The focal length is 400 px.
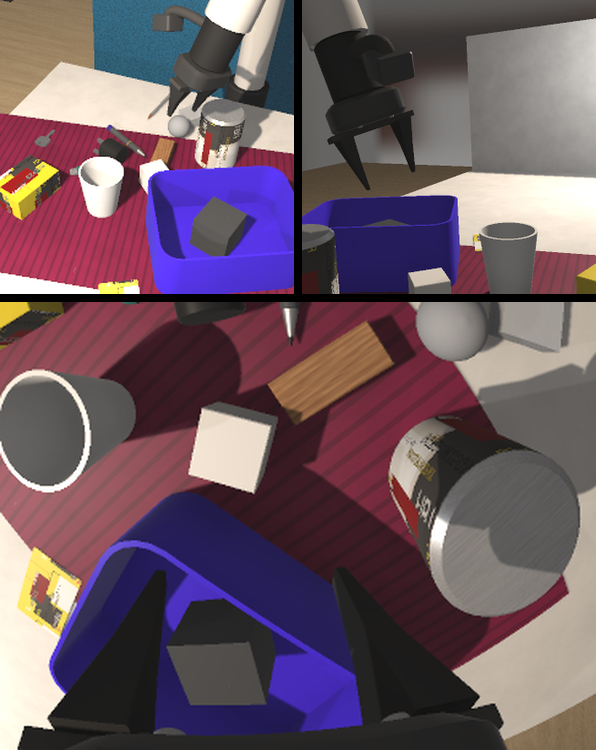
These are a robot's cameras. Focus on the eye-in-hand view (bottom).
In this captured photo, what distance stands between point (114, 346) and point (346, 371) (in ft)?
0.501

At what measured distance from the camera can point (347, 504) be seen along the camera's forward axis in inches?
10.35

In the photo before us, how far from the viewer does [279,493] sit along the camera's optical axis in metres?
0.262

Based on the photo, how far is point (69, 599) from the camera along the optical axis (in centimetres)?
30.8

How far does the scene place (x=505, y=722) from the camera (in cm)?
34.0

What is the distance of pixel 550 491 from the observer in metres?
0.141

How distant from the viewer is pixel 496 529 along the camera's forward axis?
0.148 metres

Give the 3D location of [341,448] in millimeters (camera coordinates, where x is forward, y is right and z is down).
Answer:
(249, 28, -48)

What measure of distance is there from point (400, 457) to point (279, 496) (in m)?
0.083

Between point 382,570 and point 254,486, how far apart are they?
0.379 feet

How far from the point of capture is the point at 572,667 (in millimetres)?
312

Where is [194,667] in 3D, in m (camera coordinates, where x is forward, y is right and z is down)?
(0.249, -0.066, 0.095)

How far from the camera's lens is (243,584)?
0.700 feet

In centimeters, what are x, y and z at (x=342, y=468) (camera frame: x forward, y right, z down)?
(25.4, 2.9, -3.6)

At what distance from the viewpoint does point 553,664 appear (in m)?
0.311

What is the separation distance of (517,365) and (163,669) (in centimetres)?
36.2
